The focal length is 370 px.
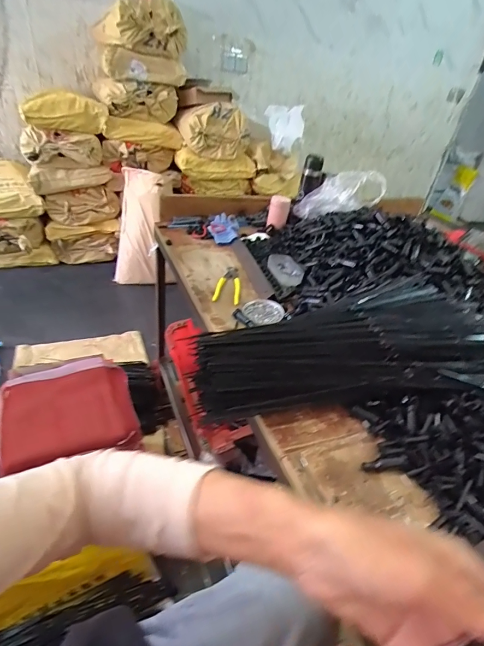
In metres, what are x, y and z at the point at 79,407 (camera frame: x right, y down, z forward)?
(-0.395, 0.205, 0.890)

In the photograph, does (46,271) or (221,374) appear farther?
(46,271)

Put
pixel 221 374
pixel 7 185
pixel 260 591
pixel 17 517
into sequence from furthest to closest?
1. pixel 7 185
2. pixel 221 374
3. pixel 260 591
4. pixel 17 517

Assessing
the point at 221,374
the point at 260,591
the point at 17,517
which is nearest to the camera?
the point at 17,517

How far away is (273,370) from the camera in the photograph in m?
0.58

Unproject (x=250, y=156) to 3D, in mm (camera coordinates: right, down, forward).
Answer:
(49, -949, 2084)

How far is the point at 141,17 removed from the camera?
199.9 cm

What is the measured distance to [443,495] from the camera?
49.9 cm

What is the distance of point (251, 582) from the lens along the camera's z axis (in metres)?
0.46

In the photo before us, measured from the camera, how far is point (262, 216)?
49.38 inches

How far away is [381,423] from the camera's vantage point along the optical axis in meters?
0.59

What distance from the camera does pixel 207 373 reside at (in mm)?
567

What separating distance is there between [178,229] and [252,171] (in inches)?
46.12

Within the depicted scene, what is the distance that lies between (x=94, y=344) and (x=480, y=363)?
153.0 centimetres

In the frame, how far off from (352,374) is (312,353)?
71 mm

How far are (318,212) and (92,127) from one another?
148.7 cm

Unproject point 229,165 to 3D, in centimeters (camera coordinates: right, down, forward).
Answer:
(-6.9, -88.8, 207.1)

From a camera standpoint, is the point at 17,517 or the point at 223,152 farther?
the point at 223,152

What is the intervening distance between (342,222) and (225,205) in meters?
0.40

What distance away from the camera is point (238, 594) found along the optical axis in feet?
1.47

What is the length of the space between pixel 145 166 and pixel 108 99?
0.38m

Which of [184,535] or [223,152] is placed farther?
[223,152]

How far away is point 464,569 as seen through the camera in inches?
8.22
